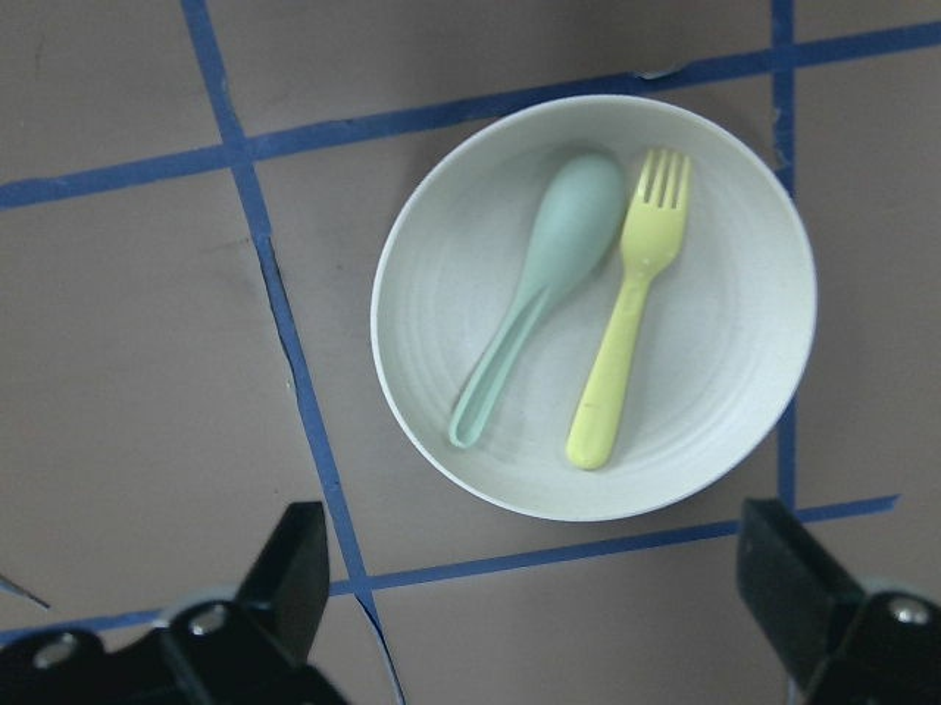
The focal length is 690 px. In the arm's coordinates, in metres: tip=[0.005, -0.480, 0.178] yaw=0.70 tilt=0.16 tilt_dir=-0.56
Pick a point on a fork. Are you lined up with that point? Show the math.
Fork: at (655, 223)
Spot straight below the gripper: (494, 297)
Offset right in the picture: about 0.069 m
Offset up in the picture: about 0.036 m
Picture right, in the arm's axes = (cos(yaw), sin(yaw)) = (cos(0.70), sin(0.70)) = (0.765, 0.644)
Picture up, in the arm's axes = (-sin(yaw), cos(yaw)) = (-0.644, 0.765)
Move = offset right * picture right + offset up * picture up = 0.069 * (0.765, 0.644) + 0.036 * (-0.644, 0.765) = (0.030, 0.072) m
New position = tip + move = (0.005, -0.480) + (0.030, 0.072) = (0.035, -0.408) m
Distance to move = sqrt(0.030^2 + 0.072^2) = 0.078 m
Lined up (within 0.02 m)? 0.078 >= 0.02, so no
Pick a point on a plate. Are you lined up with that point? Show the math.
Plate: at (727, 329)
Spot straight below the gripper: (494, 297)
Offset right in the picture: about 0.114 m
Offset up in the picture: about -0.020 m
Picture right, in the arm's axes = (cos(yaw), sin(yaw)) = (cos(0.70), sin(0.70)) = (0.765, 0.644)
Picture up, in the arm's axes = (-sin(yaw), cos(yaw)) = (-0.644, 0.765)
Move = offset right * picture right + offset up * picture up = 0.114 * (0.765, 0.644) + (-0.020) * (-0.644, 0.765) = (0.100, 0.058) m
New position = tip + move = (0.005, -0.480) + (0.100, 0.058) = (0.105, -0.422) m
Distance to move = sqrt(0.100^2 + 0.058^2) = 0.116 m
Lined up (within 0.02 m)? 0.116 >= 0.02, so no
